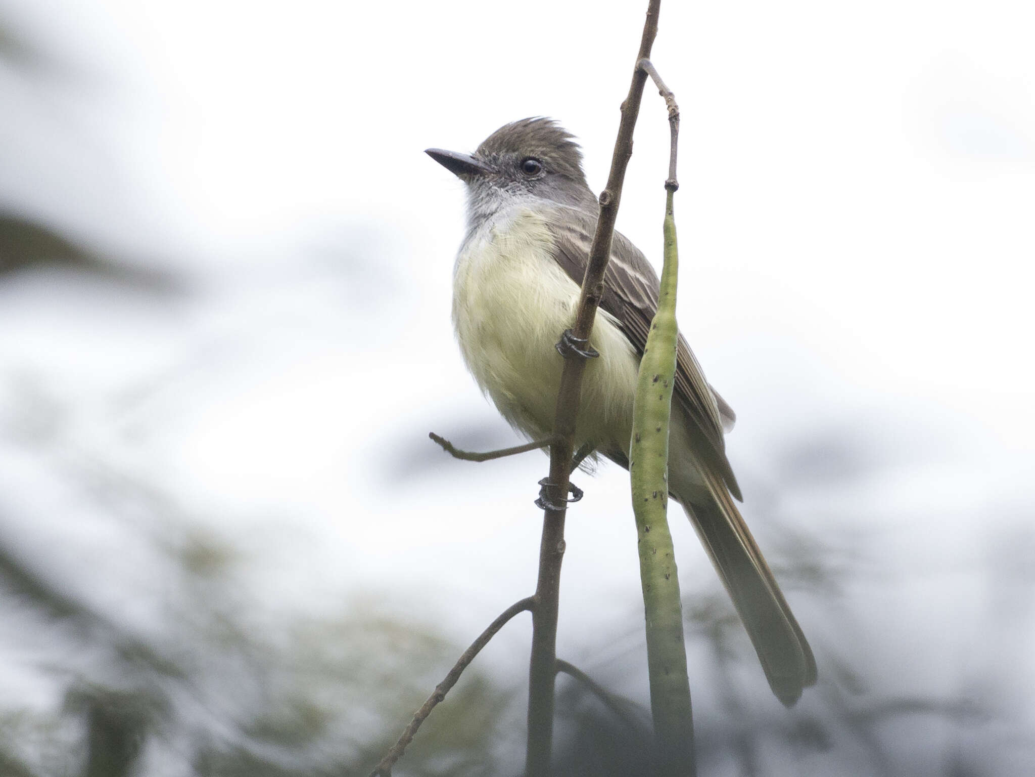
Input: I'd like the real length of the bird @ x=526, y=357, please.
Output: 17.0 cm.
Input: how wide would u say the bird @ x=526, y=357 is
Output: 4.9 cm.
